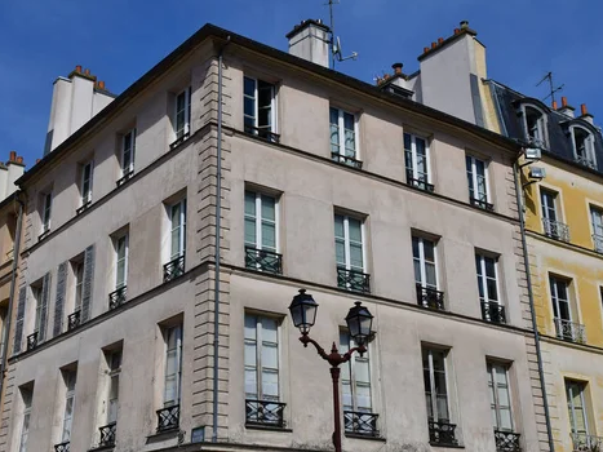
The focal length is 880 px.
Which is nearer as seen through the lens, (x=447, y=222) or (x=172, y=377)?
(x=172, y=377)

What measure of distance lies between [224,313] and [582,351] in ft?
31.5

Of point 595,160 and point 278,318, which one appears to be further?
point 595,160

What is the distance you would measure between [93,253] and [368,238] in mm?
5563

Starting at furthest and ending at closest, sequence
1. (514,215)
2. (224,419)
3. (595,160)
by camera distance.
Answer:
(595,160), (514,215), (224,419)

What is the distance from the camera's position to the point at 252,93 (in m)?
16.2

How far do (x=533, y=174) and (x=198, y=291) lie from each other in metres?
9.28

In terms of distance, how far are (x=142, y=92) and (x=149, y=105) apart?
1.06ft

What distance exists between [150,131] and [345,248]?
441 cm

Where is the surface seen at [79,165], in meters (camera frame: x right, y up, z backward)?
(-4.93, 1.33, -19.35)

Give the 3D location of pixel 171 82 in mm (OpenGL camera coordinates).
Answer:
(-2477, 2735, -16615)

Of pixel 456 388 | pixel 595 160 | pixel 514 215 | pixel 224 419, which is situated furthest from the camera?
pixel 595 160

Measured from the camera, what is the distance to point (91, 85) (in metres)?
22.7

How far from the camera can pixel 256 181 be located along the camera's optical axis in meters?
15.3

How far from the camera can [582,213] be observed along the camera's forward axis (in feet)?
71.5

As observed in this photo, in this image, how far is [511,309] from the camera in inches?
730

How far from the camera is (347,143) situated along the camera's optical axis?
1731 centimetres

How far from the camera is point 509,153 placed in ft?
66.1

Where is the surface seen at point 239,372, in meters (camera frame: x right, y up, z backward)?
(-0.98, -2.31, -13.82)

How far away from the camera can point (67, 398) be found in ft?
57.5

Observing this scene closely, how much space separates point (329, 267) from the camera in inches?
616

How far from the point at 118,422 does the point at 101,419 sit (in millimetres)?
814

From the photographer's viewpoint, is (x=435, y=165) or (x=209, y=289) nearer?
(x=209, y=289)
